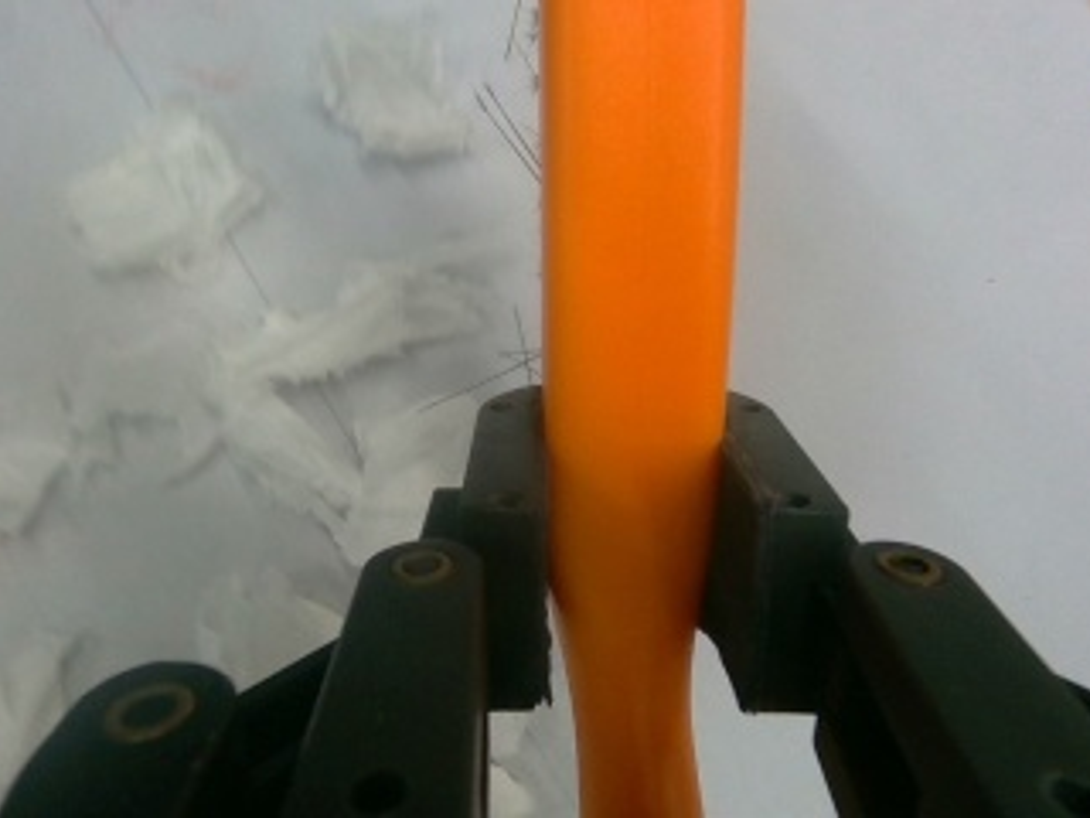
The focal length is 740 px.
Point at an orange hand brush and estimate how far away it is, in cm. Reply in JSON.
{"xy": [642, 257], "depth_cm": 8.3}
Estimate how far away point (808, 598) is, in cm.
7.7
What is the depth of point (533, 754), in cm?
19.4
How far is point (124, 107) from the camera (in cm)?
21.9
